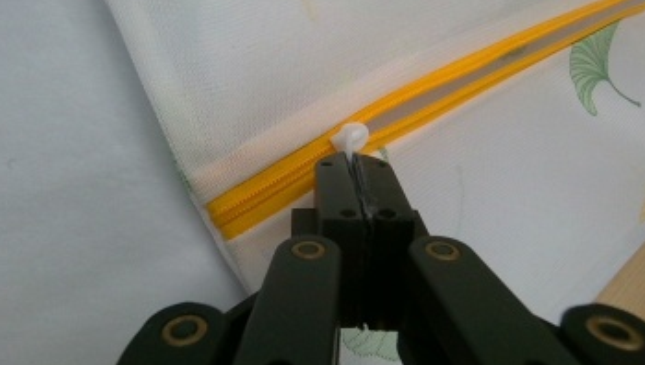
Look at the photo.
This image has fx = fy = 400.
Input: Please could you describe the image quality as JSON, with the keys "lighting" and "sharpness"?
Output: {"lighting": "soft and somewhat dim", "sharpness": "slightly soft"}
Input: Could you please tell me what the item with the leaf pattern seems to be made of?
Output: It seems to be made of a thin, white mesh-like fabric.
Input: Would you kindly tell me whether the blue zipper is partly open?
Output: The zipper is actually yellow-orange rather than blue, and it is partly open.
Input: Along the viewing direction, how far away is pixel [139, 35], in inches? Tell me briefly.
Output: 4.7 inches from the camera.
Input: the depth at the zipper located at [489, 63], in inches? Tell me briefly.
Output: 7.1 inches.
